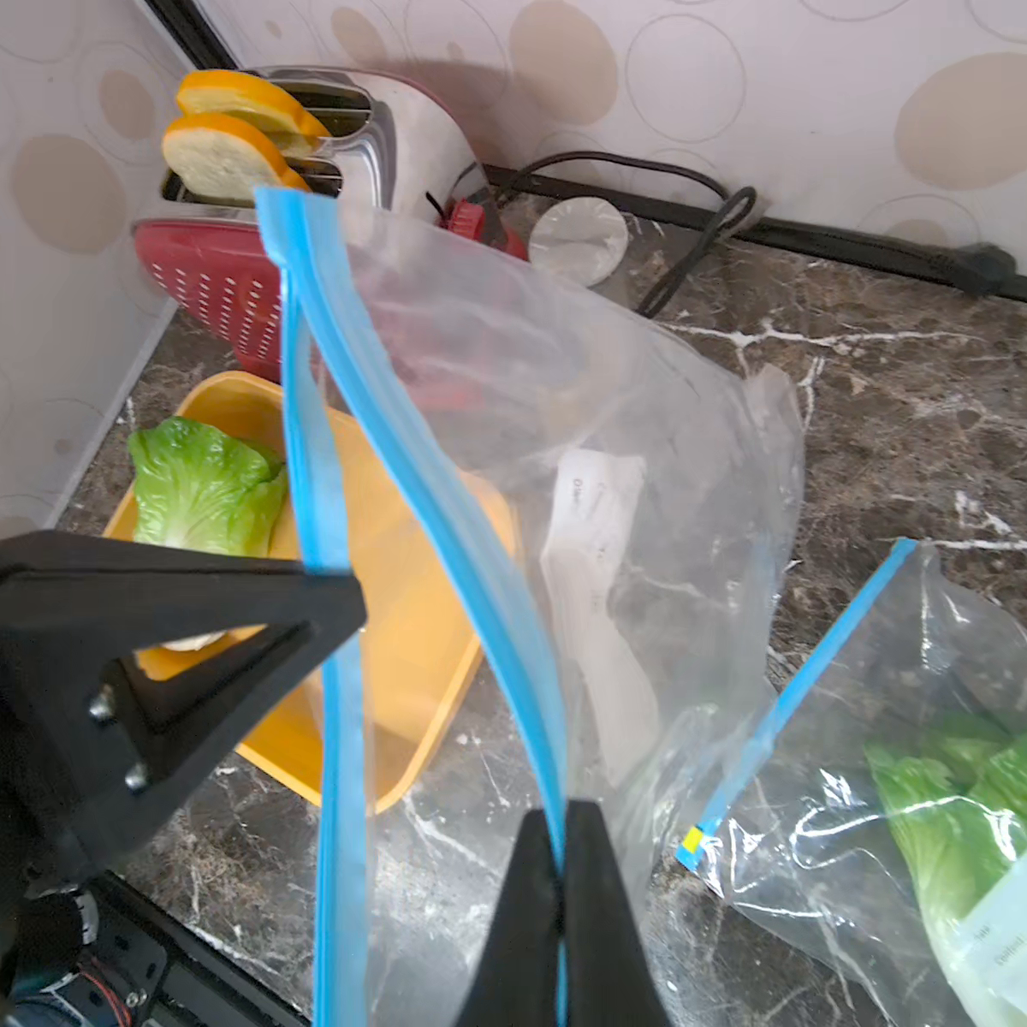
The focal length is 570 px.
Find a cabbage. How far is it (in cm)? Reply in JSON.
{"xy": [212, 486], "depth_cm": 46.7}
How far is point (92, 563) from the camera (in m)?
0.139
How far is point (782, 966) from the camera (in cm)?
39.2
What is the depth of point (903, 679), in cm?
42.2
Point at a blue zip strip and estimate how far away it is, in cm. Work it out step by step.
Pixel: (760, 746)
Opposite edges: (700, 831), (905, 539)
Size in pixels = sqrt((905 - 700)^2 + (831 - 539)^2) = 357 px
Actual size: about 24.0 cm
Depth = focal length * actual size / size in pixels = 570 * 24.0 / 357 = 38.3 cm
